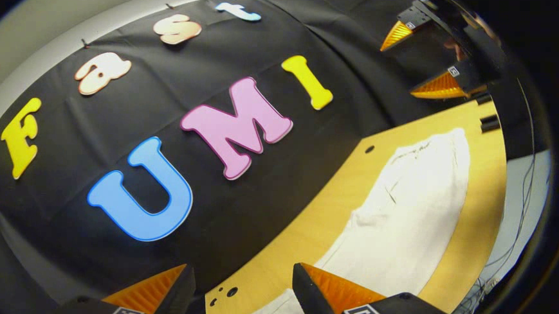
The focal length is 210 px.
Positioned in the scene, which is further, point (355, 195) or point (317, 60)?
point (317, 60)

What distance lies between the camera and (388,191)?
0.57m

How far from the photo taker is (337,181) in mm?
934

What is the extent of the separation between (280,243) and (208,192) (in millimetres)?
369

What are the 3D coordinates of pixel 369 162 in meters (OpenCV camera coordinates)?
(0.405, 0.018, 0.859)

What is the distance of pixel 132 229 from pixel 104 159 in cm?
29.9

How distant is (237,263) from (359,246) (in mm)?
554

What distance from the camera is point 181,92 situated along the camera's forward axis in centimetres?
66.9

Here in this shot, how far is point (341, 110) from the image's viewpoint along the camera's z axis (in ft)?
3.35

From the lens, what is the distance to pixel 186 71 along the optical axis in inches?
26.83

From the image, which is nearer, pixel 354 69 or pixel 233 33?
pixel 233 33

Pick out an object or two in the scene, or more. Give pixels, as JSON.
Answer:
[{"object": "wooden table", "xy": [483, 209]}]

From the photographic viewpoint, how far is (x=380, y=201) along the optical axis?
556mm

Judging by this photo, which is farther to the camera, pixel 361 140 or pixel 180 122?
pixel 361 140

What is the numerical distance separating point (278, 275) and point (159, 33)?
1185 mm

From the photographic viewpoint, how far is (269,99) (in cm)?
84.1

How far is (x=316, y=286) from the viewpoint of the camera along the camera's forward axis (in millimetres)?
102

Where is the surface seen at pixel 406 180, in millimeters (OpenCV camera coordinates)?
(396, 68, 546)
